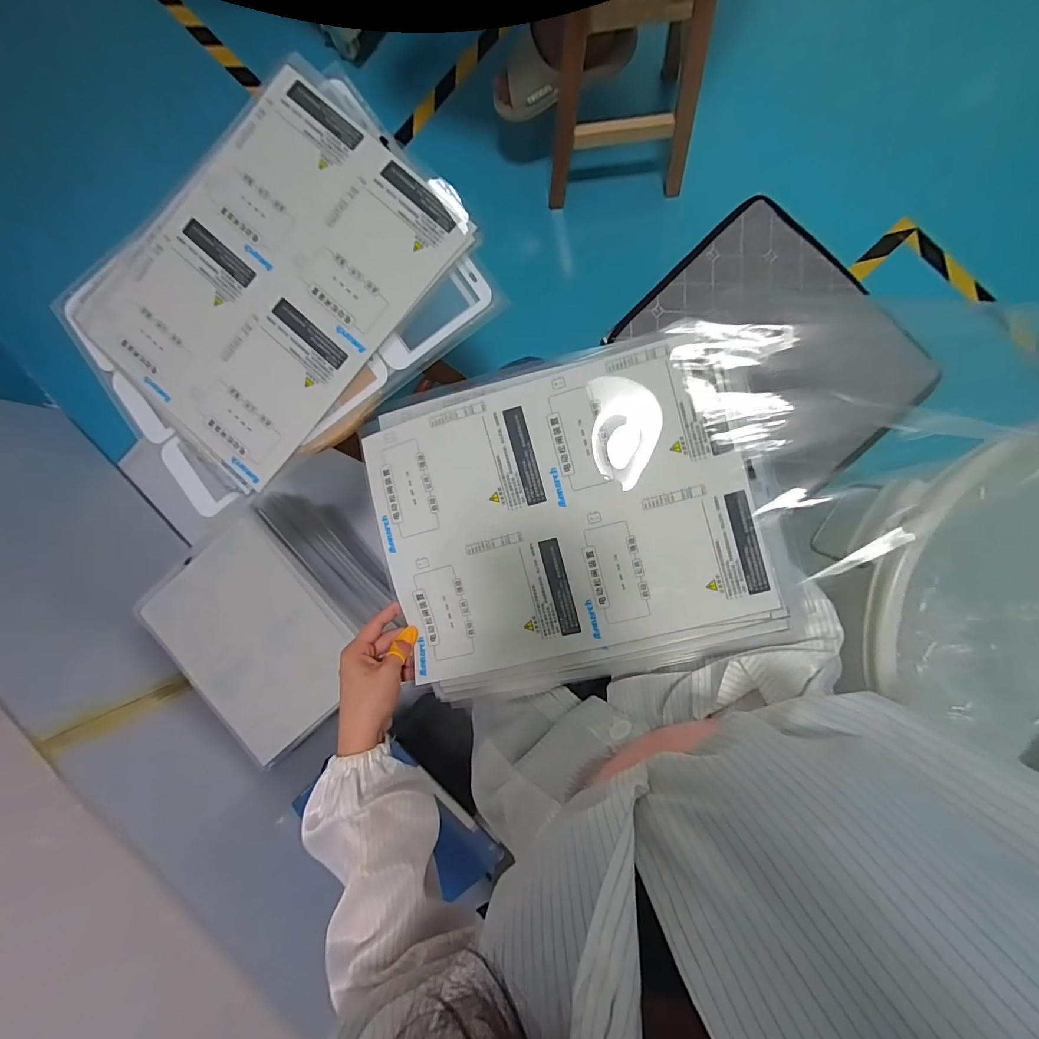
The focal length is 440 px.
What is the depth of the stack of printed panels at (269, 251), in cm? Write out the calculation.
Edge pixels: (395, 148), (155, 411)
Actual size ~ 39.3 cm
Apparent size = sqrt((395 - 155)**2 + (411 - 148)**2) = 356 px
Depth = focal length * actual size / apparent size = 440 * 39.3 / 356 = 48.6 cm
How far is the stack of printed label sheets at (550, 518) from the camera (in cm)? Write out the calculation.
Edge pixels: (388, 572), (749, 477)
Actual size ~ 38.0 cm
Apparent size = sqrt((749 - 388)**2 + (572 - 477)**2) = 373 px
Depth = focal length * actual size / apparent size = 440 * 38.0 / 373 = 44.8 cm
